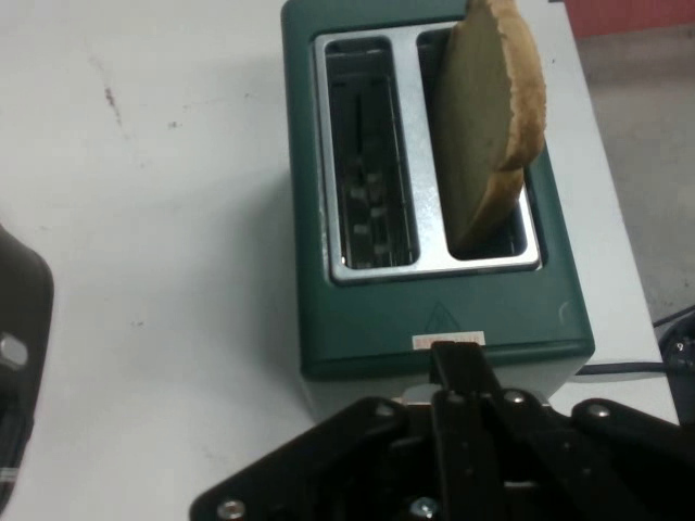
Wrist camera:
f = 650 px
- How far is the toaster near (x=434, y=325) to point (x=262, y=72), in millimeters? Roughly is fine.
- 347 mm
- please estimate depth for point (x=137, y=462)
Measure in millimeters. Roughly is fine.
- 426 mm
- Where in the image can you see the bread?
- (x=489, y=121)
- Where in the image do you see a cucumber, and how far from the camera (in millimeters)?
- I don't see any cucumber in this image.
